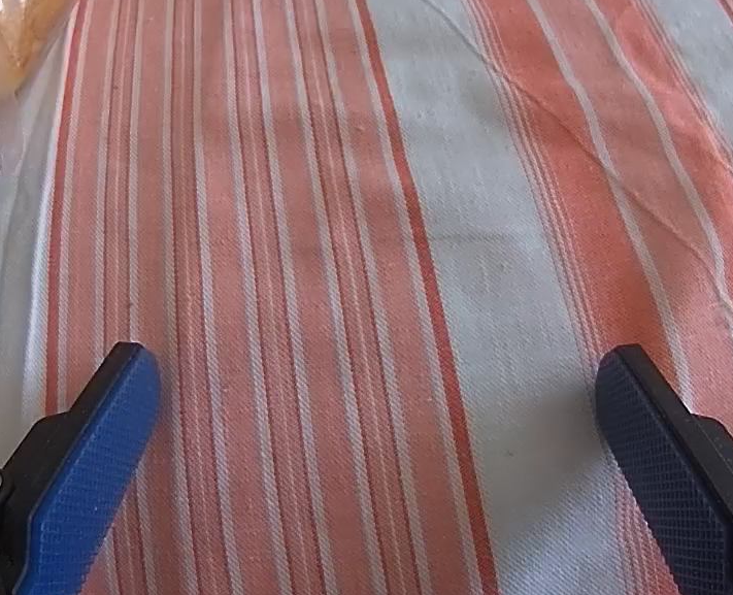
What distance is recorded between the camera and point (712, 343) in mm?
121

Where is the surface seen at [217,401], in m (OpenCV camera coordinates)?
(-0.029, 0.021, 0.121)

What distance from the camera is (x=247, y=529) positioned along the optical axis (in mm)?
112

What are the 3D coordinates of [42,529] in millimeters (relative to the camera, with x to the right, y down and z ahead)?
(-40, 31, 70)

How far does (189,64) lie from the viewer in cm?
15.0

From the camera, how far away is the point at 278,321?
126 millimetres

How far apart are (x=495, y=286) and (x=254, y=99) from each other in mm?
72

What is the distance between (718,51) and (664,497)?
0.417 ft

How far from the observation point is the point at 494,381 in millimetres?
121

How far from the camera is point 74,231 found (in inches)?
5.28

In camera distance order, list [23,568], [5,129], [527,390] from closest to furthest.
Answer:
[23,568]
[527,390]
[5,129]

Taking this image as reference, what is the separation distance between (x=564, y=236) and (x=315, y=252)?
0.053 m

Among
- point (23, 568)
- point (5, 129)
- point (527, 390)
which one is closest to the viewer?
point (23, 568)

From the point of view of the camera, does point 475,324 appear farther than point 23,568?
Yes

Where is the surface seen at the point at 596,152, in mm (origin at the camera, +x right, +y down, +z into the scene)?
(53, -32, 137)

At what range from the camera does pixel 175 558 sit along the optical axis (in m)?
0.110

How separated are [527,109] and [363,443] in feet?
0.277

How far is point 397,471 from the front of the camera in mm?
116

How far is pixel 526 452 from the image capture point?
0.380 feet

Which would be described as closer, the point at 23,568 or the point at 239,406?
the point at 23,568

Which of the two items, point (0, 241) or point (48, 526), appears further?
point (0, 241)

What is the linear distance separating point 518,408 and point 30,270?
0.109 m

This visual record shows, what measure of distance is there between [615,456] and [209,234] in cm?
9.3
